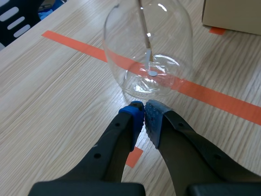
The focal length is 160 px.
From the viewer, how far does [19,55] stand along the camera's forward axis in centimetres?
31.8

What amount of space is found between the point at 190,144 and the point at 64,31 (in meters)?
0.344

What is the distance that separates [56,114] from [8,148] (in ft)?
0.235

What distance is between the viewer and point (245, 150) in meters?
0.142

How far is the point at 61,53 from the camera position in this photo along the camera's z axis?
0.287 meters

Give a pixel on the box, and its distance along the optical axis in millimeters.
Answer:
(232, 14), 207 millimeters

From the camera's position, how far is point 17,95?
0.831 feet

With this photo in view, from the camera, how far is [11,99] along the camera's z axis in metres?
0.251

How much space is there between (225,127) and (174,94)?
63 mm

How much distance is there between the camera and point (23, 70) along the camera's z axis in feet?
0.941

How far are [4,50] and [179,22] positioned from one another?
363 mm

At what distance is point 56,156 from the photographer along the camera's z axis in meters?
0.181

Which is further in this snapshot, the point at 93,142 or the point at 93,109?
the point at 93,109

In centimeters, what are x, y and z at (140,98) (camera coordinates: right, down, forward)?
(1.1, -0.3, 19.6)

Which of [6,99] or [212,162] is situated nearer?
[212,162]

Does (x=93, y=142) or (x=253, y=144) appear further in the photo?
(x=93, y=142)

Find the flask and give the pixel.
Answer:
(148, 49)

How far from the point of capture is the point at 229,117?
6.29 inches

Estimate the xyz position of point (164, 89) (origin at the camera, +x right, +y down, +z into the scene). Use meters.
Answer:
(0.039, -0.015, 0.195)
